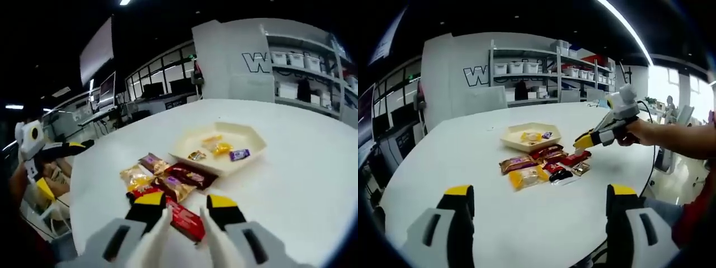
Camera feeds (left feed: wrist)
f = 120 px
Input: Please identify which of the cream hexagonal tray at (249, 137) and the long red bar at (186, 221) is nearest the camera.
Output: The long red bar
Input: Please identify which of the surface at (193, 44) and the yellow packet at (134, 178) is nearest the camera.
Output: The yellow packet at (134, 178)
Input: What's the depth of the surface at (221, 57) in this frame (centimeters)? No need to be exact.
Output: ~195 centimeters
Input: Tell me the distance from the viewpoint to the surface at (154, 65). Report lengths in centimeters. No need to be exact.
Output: ~381 centimeters
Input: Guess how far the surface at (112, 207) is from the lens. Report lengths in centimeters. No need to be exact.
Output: ~15 centimeters
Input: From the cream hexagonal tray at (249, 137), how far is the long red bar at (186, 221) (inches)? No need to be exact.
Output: ~10 inches
